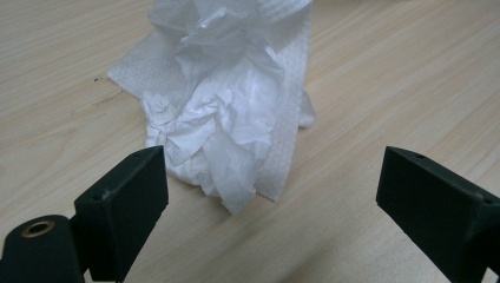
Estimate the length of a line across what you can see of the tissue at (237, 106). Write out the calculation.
Actual span ≈ 10.7 cm
Opposite edges: (143, 106), (311, 106)
Span in the image = 311 - 143 = 168 px
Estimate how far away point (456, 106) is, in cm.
17.0
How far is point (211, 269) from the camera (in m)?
0.124
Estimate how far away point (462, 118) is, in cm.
16.5
